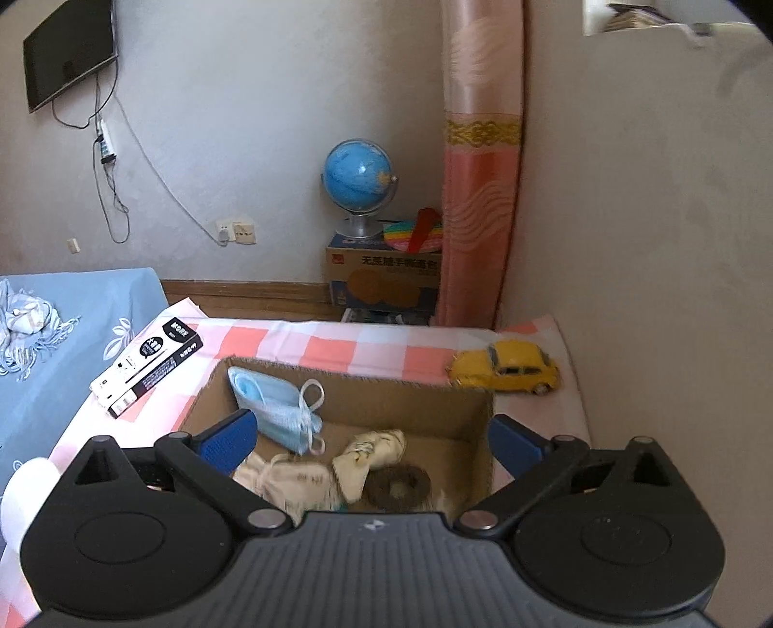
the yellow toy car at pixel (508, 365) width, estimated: 5.0 centimeters
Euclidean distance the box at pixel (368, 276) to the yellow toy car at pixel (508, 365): 73.2 centimeters
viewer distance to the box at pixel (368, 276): 101.4 centimeters
